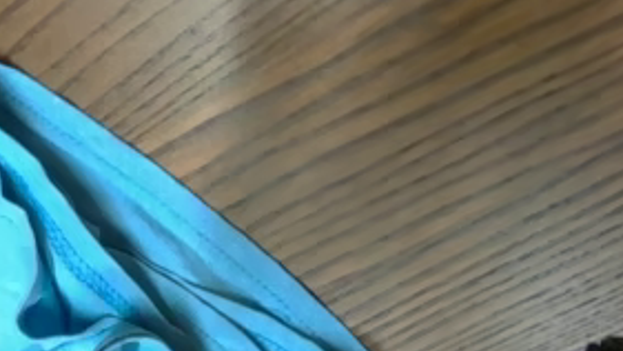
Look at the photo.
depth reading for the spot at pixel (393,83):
213mm.
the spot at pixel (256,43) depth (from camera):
212mm.
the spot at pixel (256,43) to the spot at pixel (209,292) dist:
85mm.
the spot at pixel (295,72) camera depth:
215mm.
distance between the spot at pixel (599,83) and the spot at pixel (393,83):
57mm.
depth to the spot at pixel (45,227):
229mm.
